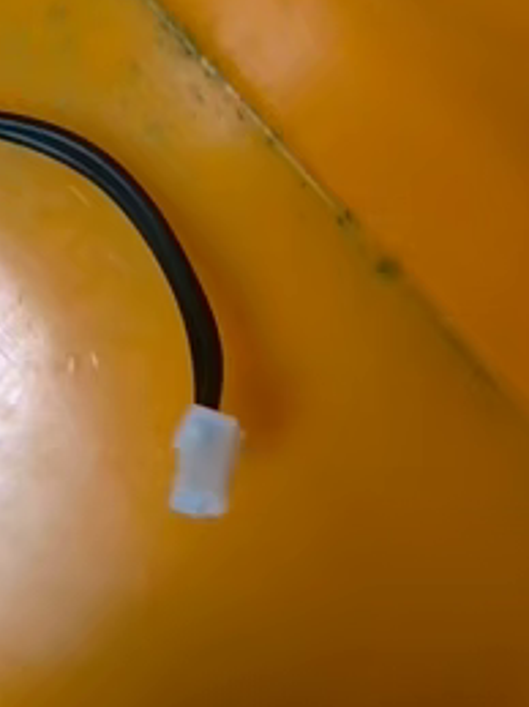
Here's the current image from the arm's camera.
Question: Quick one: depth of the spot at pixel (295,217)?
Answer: The spot at pixel (295,217) sits about 11.1cm away.

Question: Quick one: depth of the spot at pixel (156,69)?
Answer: The spot at pixel (156,69) sits about 10.9cm away.

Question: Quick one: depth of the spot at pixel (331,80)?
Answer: The spot at pixel (331,80) sits about 10.1cm away.

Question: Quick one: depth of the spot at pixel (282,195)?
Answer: The spot at pixel (282,195) sits about 11.0cm away.

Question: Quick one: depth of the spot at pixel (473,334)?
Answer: The spot at pixel (473,334) sits about 11.0cm away.

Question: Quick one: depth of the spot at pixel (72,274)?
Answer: The spot at pixel (72,274) sits about 10.9cm away.

